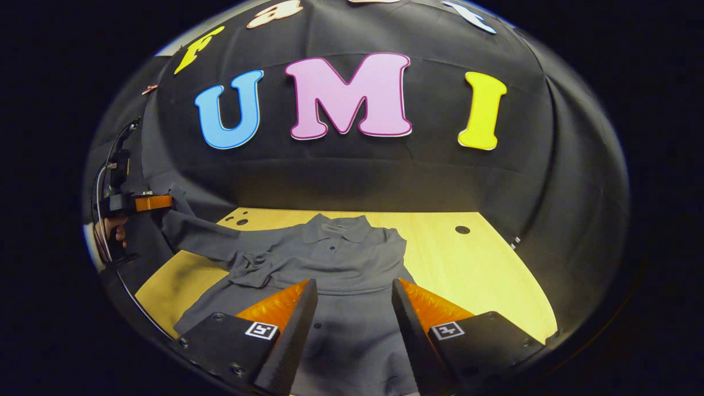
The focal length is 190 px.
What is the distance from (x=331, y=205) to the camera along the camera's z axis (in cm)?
69.9

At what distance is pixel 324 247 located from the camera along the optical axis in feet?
1.693

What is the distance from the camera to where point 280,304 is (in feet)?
0.326

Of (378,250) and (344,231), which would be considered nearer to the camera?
(378,250)

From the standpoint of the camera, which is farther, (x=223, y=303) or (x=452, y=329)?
(x=223, y=303)

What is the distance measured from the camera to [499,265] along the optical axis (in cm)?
35.5

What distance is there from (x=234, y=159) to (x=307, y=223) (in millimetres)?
394

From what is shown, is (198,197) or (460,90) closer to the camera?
(460,90)

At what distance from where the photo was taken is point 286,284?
349 millimetres

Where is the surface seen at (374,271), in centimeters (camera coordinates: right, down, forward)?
(5.1, 19.0, 38.9)

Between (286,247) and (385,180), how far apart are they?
40.1 centimetres

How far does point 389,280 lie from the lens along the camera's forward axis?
35.8 cm

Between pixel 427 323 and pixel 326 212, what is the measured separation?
0.652 meters

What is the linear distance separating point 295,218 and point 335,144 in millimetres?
346

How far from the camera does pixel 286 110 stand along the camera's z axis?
0.487 m

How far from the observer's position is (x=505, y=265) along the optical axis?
0.348m

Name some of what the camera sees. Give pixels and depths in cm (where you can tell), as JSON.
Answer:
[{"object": "grey polo-style garment", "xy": [337, 262], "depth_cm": 43.8}, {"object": "wooden table", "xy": [475, 262], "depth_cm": 39.3}, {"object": "sleeve", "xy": [199, 236]}]

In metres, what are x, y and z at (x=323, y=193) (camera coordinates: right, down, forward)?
(-0.104, -0.020, 0.663)
